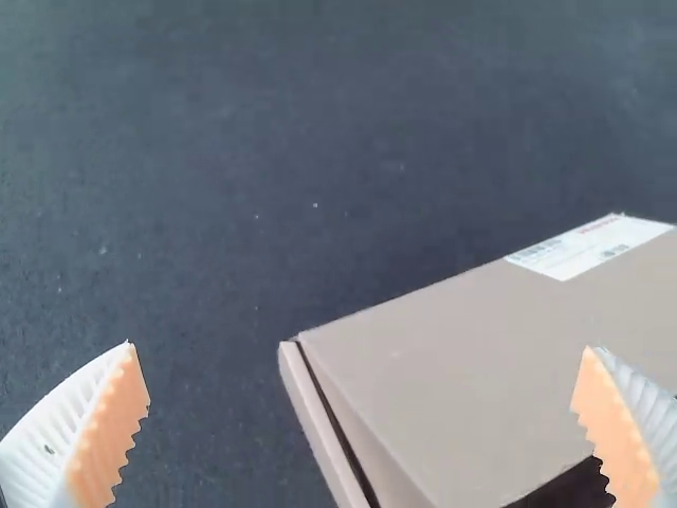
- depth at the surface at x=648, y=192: 393 mm
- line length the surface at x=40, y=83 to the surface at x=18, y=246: 134 mm
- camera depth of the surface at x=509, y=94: 403 mm
